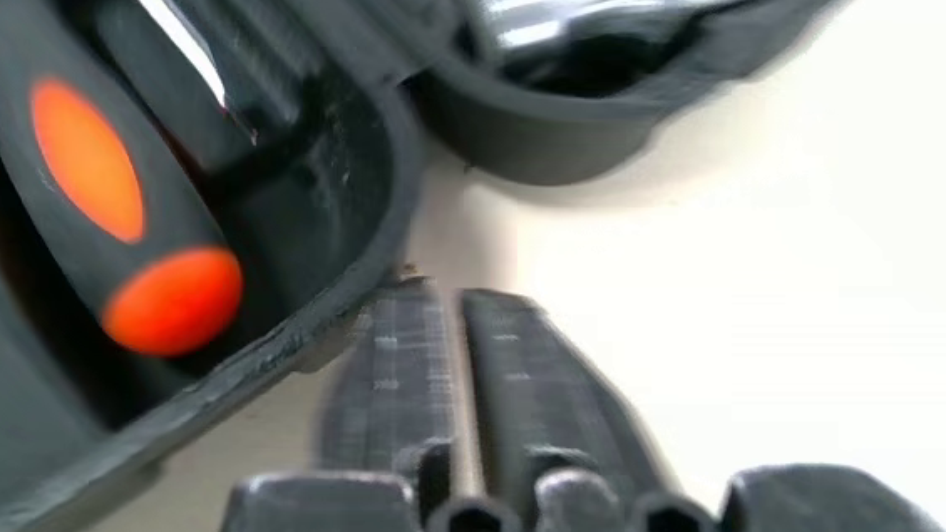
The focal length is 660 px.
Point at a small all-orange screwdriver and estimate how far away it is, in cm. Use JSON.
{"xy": [129, 230], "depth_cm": 11.6}
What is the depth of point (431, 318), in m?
0.093
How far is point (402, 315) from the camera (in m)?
0.096
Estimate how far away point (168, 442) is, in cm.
10.2
